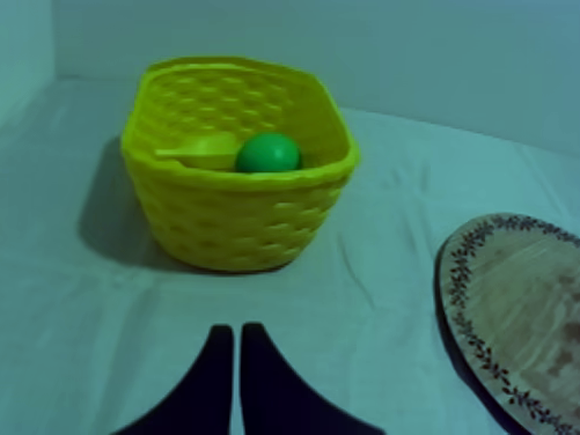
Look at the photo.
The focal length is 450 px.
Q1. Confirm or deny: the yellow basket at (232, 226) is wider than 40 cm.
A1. no

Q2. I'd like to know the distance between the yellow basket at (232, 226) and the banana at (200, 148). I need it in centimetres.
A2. 20 cm

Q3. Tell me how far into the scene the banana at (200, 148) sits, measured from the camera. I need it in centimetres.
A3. 51 cm

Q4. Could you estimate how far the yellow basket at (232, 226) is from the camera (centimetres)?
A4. 33 cm

